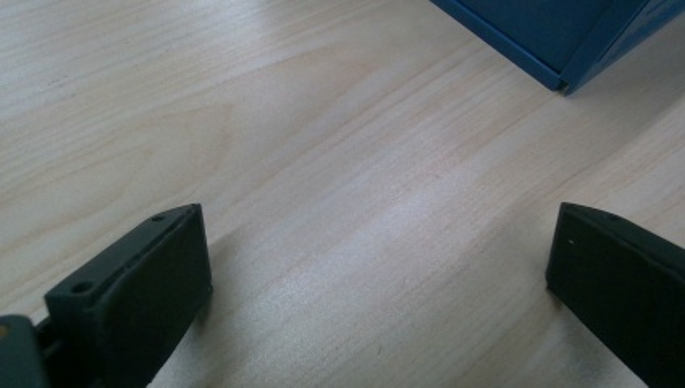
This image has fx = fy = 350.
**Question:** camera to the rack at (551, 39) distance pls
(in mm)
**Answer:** 122

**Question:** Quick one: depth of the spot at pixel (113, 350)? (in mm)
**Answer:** 56

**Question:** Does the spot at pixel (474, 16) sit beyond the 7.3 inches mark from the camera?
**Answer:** No.

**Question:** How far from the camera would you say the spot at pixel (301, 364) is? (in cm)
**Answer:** 8.9

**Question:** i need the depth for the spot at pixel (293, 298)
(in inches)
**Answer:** 3.8

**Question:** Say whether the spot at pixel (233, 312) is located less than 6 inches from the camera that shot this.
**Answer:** Yes.

